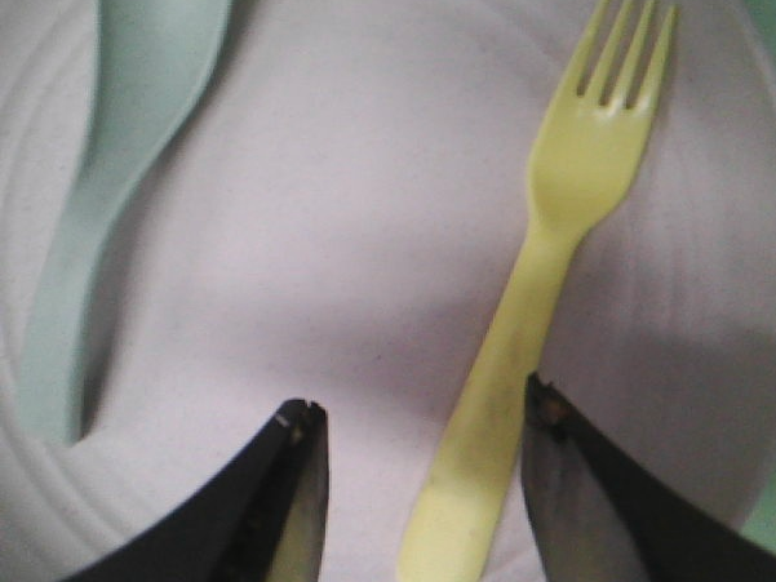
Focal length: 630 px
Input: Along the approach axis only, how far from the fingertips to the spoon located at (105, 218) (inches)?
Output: About 2.5 in.
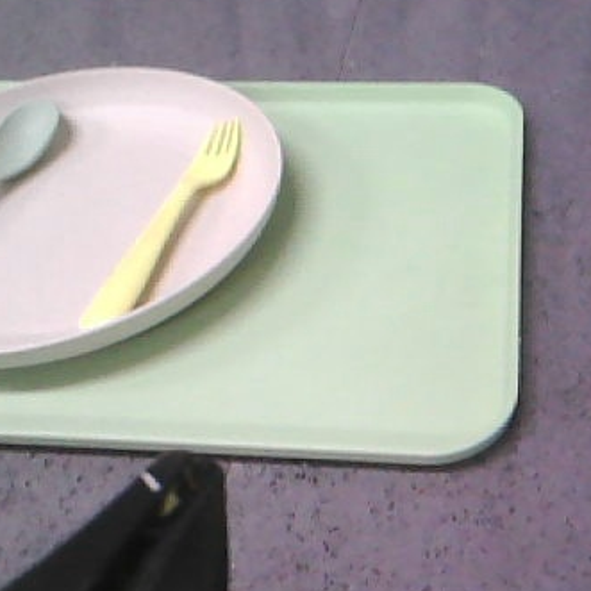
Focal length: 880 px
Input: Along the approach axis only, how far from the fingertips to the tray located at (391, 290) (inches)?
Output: About 11.0 in.
